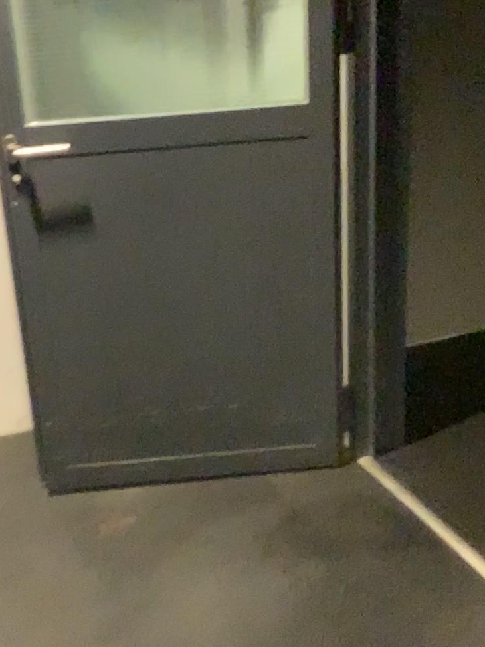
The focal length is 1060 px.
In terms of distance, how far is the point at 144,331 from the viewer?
9.39ft

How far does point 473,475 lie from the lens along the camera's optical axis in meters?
3.01

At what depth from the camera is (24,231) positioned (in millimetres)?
2723

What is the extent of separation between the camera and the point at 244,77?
268cm

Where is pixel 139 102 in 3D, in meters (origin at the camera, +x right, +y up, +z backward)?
(-0.26, 0.55, -2.67)

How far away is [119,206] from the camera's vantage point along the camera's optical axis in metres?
2.73

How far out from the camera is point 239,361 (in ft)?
9.58

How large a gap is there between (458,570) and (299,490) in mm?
567

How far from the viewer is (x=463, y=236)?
12.7 ft

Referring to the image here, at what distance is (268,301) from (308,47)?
0.66m

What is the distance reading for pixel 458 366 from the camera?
373cm

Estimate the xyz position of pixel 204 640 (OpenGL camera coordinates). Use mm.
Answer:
(-86, -716, -2378)

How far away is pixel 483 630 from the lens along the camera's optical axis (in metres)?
2.36

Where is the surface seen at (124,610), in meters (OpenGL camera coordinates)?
(-0.28, -0.68, -2.51)
